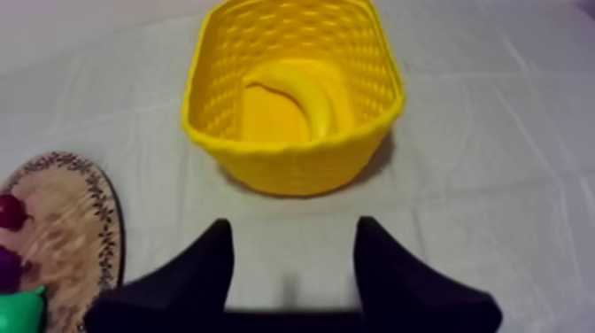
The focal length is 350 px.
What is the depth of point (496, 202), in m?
0.32
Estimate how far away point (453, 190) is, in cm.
33.0
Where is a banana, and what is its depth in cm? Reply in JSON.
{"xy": [305, 92], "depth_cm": 38.6}
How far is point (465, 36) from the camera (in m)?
0.45
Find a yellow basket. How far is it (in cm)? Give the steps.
Position in the image: (292, 173)
Edges: (184, 98), (405, 98)
Size in pixels = 405 - 184 = 221 px
True size: about 17.7 cm
Distance from the camera = focal length * true size / size in pixels = 350 * 17.7 / 221 = 28.0 cm
